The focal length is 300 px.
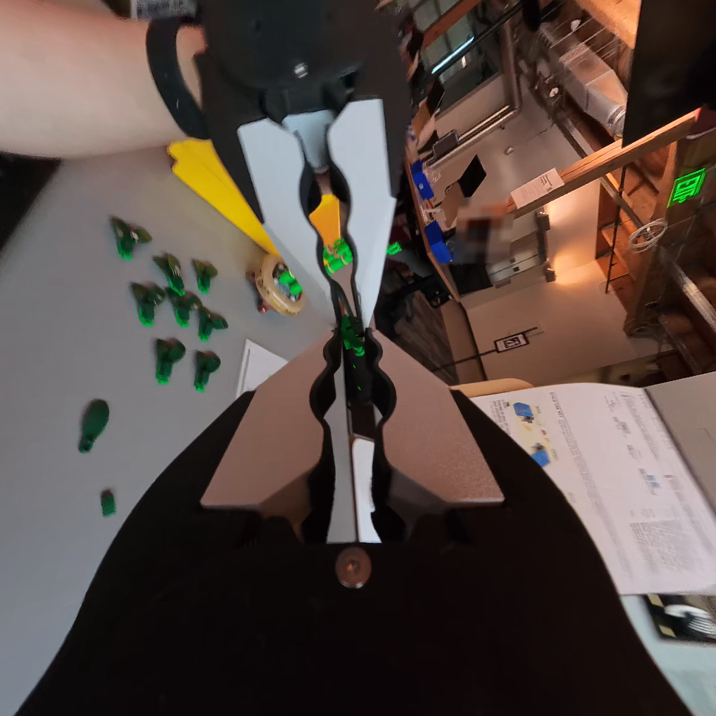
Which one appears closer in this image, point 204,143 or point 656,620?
point 204,143

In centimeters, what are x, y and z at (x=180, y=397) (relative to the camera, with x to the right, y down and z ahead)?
(-20.3, 4.5, 34.4)

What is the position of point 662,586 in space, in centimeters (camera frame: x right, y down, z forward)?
(37.7, 28.3, 37.2)

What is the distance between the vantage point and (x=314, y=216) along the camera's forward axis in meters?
0.683

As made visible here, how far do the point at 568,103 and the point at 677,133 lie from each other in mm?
3291

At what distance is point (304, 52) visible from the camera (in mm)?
126

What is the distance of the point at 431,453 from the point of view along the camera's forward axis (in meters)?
0.075

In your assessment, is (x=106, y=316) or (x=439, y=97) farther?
(x=439, y=97)

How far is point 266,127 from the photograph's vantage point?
134mm

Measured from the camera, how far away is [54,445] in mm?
245

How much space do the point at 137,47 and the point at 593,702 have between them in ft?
1.157

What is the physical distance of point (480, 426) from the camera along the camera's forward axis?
3.24 inches

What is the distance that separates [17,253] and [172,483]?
34.6cm

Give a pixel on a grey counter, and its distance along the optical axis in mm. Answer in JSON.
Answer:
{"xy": [58, 542], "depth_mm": 229}

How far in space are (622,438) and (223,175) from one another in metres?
0.725

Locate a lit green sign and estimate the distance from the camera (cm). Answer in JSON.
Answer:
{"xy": [687, 188], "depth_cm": 302.1}

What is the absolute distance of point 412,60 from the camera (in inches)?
142.38

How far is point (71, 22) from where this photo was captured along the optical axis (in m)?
0.200

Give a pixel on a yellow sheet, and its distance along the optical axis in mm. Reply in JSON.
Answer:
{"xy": [209, 186], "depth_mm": 454}
